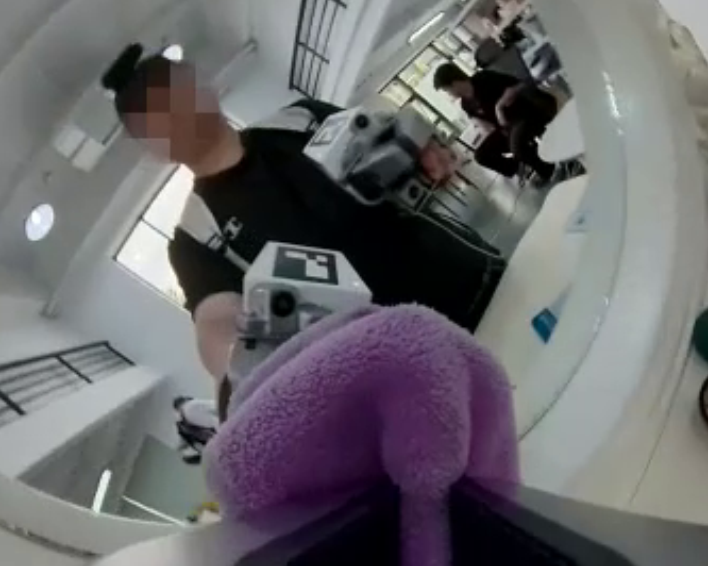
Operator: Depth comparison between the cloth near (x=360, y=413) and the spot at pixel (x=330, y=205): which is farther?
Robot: the spot at pixel (x=330, y=205)
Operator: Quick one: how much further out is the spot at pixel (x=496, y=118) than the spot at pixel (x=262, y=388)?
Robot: roughly 239.8 cm
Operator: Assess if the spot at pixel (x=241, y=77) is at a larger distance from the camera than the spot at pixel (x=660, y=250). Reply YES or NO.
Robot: YES
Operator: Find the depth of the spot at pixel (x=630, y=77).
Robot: roughly 14.9 cm
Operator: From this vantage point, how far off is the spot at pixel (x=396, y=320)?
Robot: roughly 10.3 cm
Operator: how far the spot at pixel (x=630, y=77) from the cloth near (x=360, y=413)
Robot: roughly 25.9 cm
